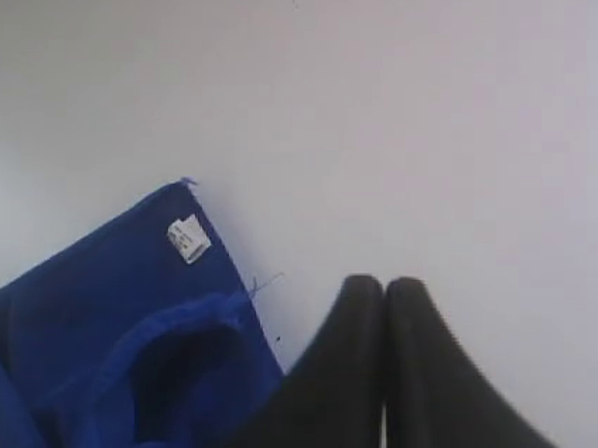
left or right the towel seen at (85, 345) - left
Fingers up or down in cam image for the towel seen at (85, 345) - down
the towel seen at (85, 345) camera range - 15.4 in
